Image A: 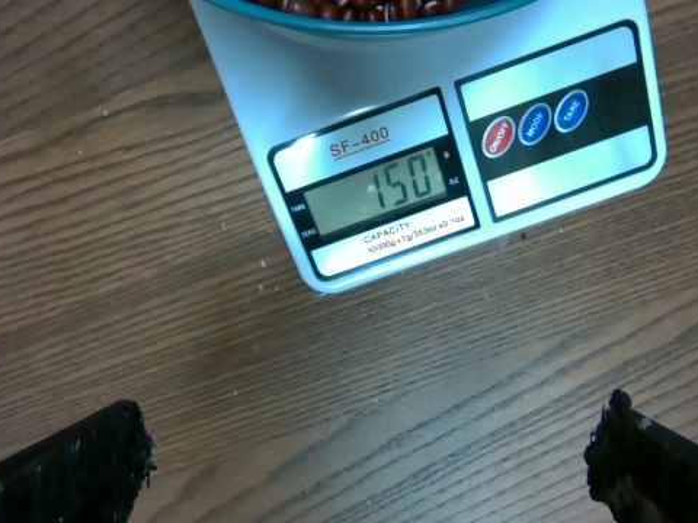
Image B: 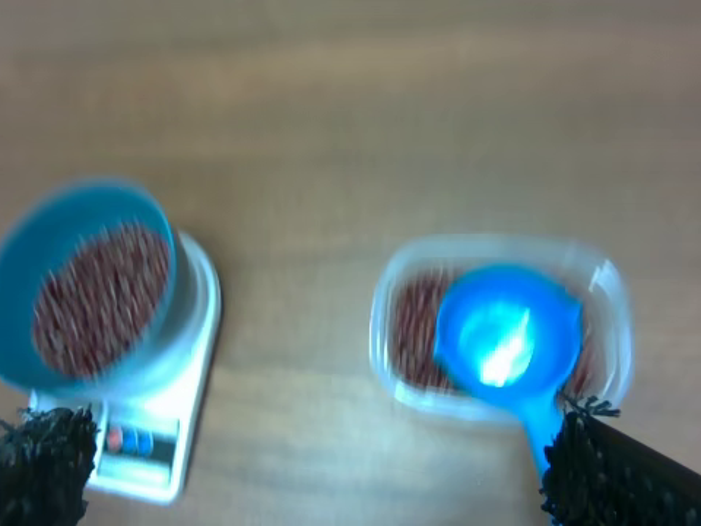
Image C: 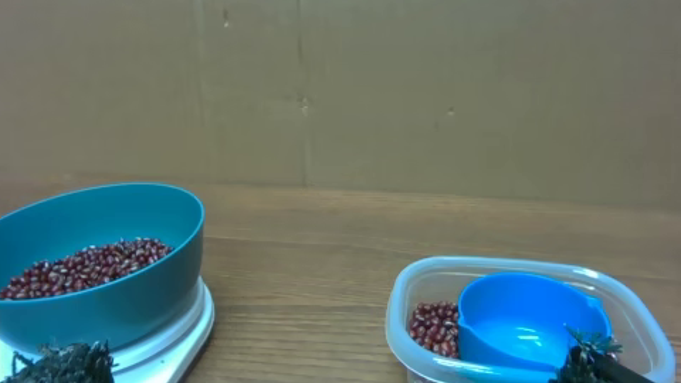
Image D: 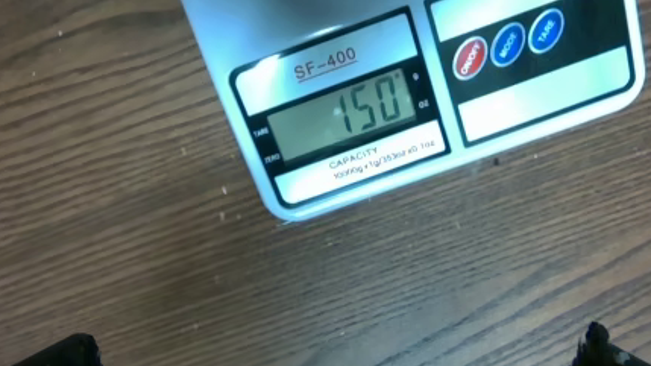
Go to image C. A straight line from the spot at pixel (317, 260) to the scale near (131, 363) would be twenty-one centimetres long.
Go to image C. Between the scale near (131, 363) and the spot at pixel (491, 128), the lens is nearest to the scale near (131, 363).
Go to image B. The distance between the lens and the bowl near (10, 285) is thirty-seven centimetres.
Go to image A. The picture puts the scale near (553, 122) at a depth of seventeen centimetres.
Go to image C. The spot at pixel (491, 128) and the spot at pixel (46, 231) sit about forty-nine centimetres from each other.
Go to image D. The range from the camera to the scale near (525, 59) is eighteen centimetres.
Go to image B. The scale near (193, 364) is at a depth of thirty-nine centimetres.
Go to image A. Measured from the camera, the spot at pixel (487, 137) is seventeen centimetres away.
